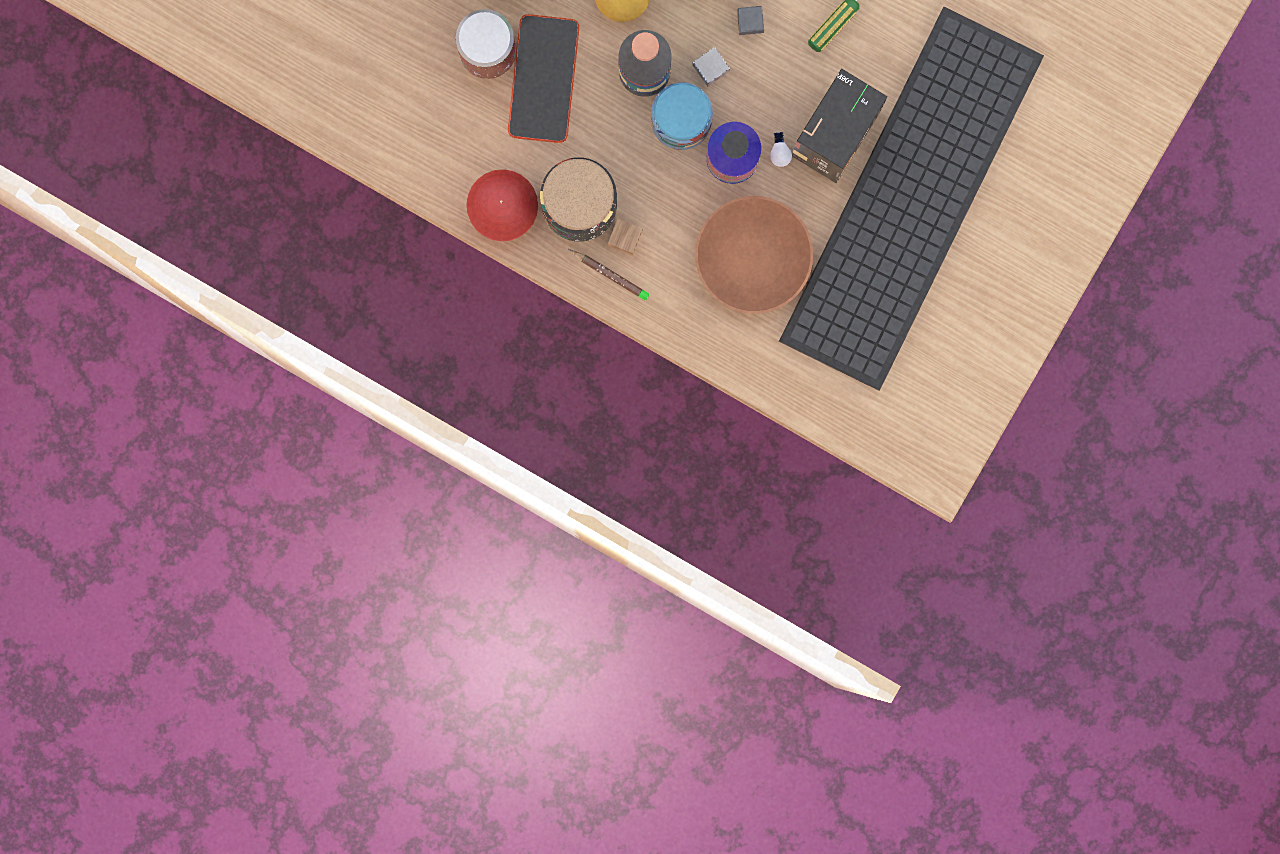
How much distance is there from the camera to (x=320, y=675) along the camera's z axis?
602.7 cm

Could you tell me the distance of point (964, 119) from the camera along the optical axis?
5330 mm

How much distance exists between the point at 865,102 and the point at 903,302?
26.9cm

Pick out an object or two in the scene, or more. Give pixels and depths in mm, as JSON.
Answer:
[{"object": "keyboard", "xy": [911, 198], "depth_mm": 5328}, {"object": "jar", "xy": [578, 199], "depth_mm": 5210}]

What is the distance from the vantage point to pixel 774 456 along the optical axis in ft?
19.821

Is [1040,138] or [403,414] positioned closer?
[403,414]

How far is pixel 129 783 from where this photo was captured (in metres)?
6.021

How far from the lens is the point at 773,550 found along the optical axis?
237.63 inches

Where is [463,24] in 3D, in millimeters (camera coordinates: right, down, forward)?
(-200, -457, 5228)

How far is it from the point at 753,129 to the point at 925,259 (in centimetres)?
26.2

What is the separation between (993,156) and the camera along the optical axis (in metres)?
5.332

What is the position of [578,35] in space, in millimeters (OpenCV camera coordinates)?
(-71, -455, 5343)

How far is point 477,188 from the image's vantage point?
527.9cm

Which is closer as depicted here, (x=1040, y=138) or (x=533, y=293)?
(x=1040, y=138)

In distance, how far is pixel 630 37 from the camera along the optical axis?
5200 mm

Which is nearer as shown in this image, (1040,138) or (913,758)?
(1040,138)

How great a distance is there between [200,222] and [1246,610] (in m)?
1.465

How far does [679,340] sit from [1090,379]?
898mm
